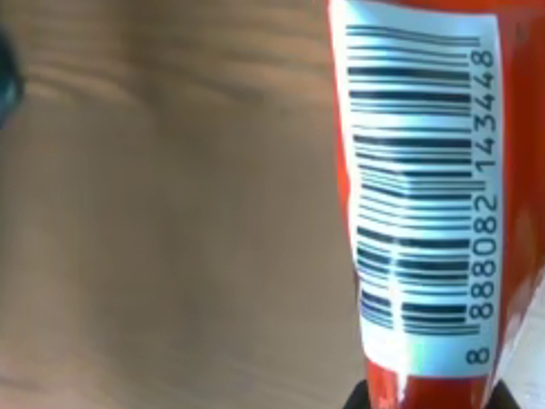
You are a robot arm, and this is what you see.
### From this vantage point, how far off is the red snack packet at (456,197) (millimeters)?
Depth: 59 millimetres.

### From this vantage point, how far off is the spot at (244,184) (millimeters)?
Depth: 371 millimetres.

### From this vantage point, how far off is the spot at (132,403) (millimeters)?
Depth: 444 millimetres.

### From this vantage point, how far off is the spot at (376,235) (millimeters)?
Depth: 60 millimetres.

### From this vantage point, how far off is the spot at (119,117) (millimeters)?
Depth: 434 millimetres.

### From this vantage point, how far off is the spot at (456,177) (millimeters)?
Depth: 59 millimetres.

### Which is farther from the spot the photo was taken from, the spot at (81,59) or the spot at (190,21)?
Probably the spot at (81,59).

